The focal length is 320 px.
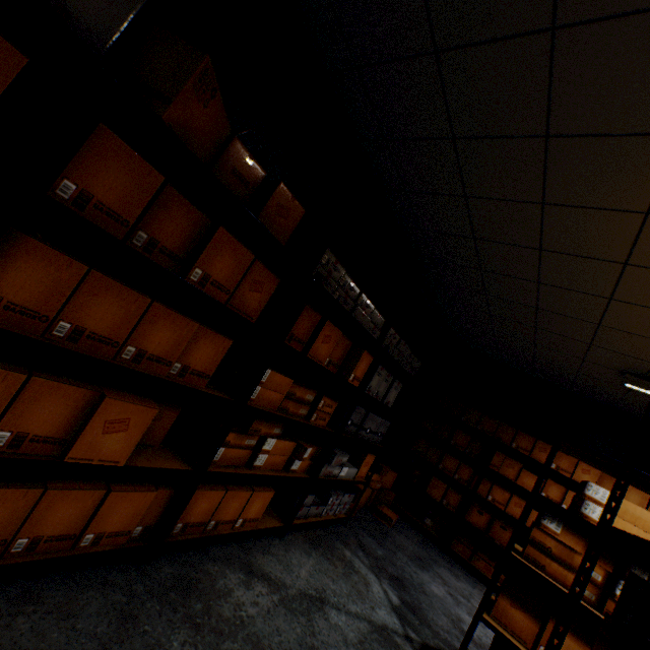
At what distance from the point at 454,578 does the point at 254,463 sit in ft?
11.3

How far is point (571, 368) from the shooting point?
161 inches

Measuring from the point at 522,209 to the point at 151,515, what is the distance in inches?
114

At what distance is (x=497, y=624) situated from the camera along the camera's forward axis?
2035mm

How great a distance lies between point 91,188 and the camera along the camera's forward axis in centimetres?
106

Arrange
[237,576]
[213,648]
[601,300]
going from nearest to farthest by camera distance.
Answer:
1. [213,648]
2. [237,576]
3. [601,300]

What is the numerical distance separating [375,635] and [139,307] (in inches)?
101

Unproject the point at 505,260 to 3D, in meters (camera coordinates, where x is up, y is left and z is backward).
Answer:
(0.56, -1.56, -2.81)

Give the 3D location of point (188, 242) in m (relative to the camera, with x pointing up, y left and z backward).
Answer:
(0.35, 0.58, -1.38)

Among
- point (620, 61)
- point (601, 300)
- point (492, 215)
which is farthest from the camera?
point (601, 300)

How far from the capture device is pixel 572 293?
8.93ft

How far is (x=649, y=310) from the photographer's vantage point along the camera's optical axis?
7.94 ft

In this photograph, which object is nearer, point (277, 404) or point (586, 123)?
point (586, 123)

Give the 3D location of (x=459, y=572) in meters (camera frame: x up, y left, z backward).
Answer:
(-3.23, -1.76, -4.25)

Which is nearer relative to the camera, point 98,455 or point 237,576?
point 98,455

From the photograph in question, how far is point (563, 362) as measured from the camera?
4.05 metres

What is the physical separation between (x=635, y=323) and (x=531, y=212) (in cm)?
144

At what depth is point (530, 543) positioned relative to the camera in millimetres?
2113

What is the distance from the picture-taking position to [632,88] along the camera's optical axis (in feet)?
4.34

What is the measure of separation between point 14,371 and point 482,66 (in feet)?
7.53

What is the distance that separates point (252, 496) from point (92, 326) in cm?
160

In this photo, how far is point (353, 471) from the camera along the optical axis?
3.36 meters
